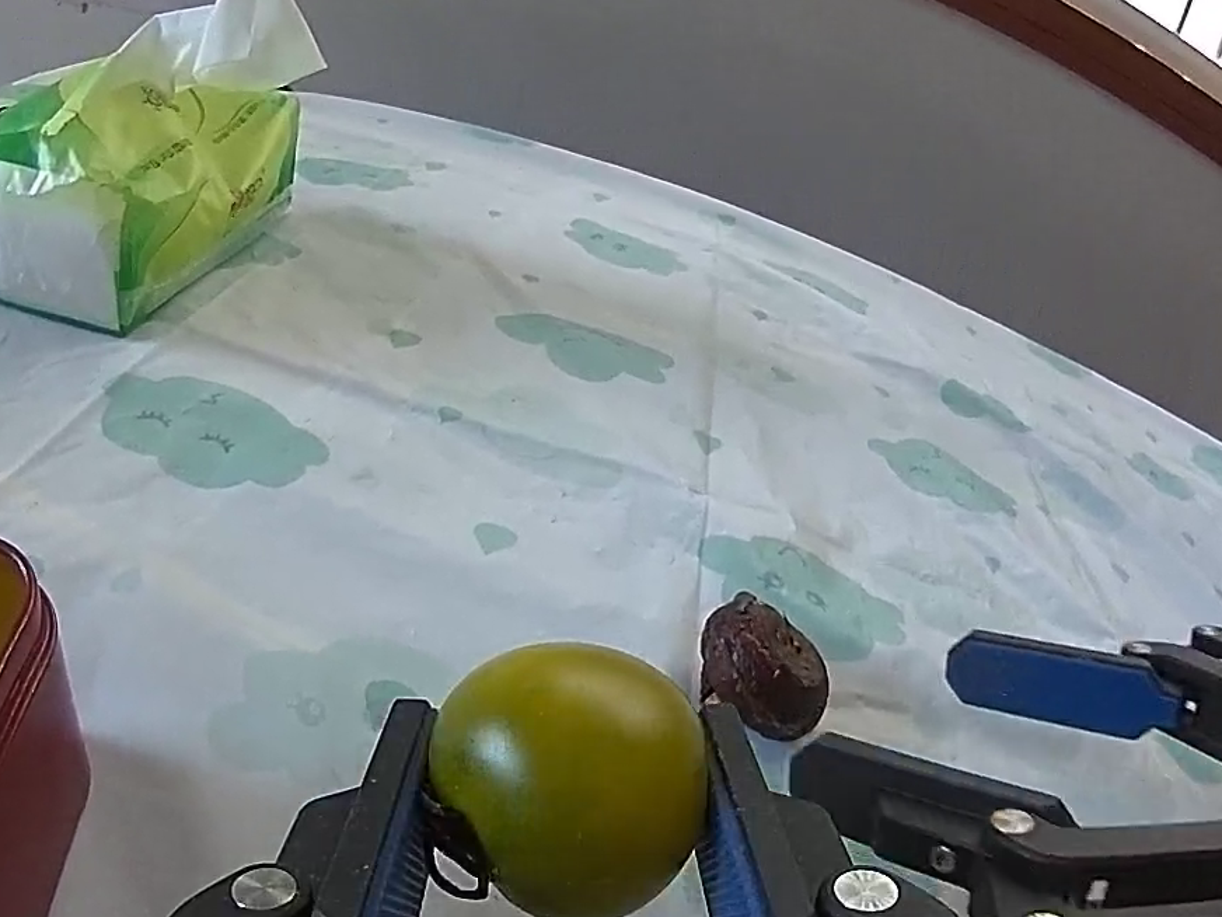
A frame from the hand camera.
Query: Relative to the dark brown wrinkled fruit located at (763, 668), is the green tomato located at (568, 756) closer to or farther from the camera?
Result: Closer.
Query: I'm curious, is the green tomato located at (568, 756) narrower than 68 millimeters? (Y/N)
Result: Y.
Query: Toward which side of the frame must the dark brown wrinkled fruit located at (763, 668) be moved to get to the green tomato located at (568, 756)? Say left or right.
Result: Left.
